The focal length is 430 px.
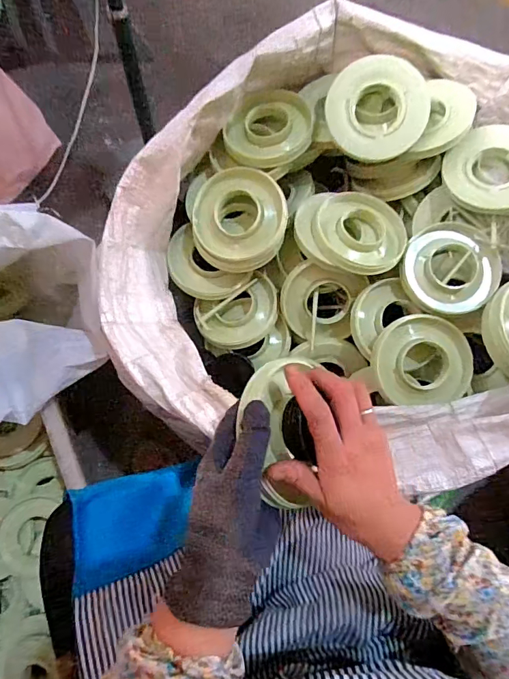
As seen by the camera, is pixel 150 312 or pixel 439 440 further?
pixel 150 312

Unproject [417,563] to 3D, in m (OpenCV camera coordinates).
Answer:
(0.128, 0.175, 0.333)

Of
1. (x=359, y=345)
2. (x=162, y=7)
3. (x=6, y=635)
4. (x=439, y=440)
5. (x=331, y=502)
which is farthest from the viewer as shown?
(x=162, y=7)

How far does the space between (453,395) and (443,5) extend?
7.177 ft

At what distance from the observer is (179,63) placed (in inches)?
68.93

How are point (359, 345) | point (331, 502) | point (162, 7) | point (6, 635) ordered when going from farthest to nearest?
point (162, 7) → point (6, 635) → point (359, 345) → point (331, 502)

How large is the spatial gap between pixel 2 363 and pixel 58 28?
156.9 cm

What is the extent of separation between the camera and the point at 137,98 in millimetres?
1037

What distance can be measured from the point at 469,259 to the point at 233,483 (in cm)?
47.3

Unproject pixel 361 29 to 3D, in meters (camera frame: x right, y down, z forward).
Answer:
(0.149, -0.432, 0.595)

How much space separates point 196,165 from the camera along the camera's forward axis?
0.67m

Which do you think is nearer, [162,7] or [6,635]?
[6,635]

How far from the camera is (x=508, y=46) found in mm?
1813

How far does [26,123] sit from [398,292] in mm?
1094

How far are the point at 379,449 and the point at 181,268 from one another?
16.23 inches

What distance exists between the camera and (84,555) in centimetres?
41.5

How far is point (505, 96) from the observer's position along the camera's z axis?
0.58m

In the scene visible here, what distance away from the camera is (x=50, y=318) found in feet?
3.48

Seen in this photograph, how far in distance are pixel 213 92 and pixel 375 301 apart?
0.35 m

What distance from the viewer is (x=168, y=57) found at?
169.9 cm

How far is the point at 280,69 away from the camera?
597 mm

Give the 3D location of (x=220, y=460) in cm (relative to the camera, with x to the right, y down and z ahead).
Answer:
(-2.7, 9.4, 33.3)
